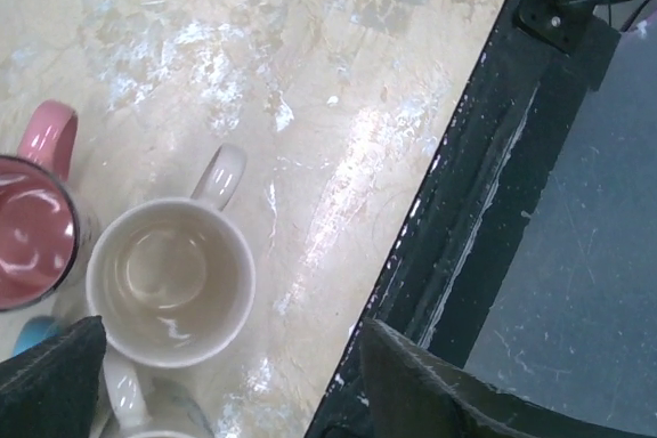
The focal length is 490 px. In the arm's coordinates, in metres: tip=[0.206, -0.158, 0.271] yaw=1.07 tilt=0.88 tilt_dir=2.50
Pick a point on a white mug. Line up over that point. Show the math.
White mug: at (171, 261)
Going straight down, the gripper lands at: (193, 288)
Error right in the image ≈ -0.017 m
Error up in the image ≈ 0.021 m
Image right, in the arm's axes = (cos(yaw), sin(yaw)) = (cos(1.07), sin(1.07)) = (0.480, 0.877)
Image up, in the arm's axes = (-sin(yaw), cos(yaw)) = (-0.877, 0.480)
Move = error right · image right + error up · image up = -0.017 · (0.480, 0.877) + 0.021 · (-0.877, 0.480) = (-0.027, -0.005) m
Goal = tip + move = (0.206, -0.158) + (-0.027, -0.005) = (0.179, -0.163) m
Distance to move = √((-0.027)² + (-0.005)²) = 0.027 m
Already lined up (within 0.02 m)? 0.027 ≥ 0.02, so no
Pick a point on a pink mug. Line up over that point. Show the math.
Pink mug: at (3, 230)
Going straight down, the gripper lands at: (193, 288)
Error right in the image ≈ -0.142 m
Error up in the image ≈ 0.044 m
Image right, in the arm's axes = (cos(yaw), sin(yaw)) = (cos(1.07), sin(1.07)) = (0.480, 0.877)
Image up, in the arm's axes = (-sin(yaw), cos(yaw)) = (-0.877, 0.480)
Move = error right · image right + error up · image up = -0.142 · (0.480, 0.877) + 0.044 · (-0.877, 0.480) = (-0.107, -0.103) m
Goal = tip + move = (0.206, -0.158) + (-0.107, -0.103) = (0.099, -0.261) m
Distance to move = √((-0.107)² + (-0.103)²) = 0.149 m
Already lined up (within 0.02 m)? 0.149 ≥ 0.02, so no
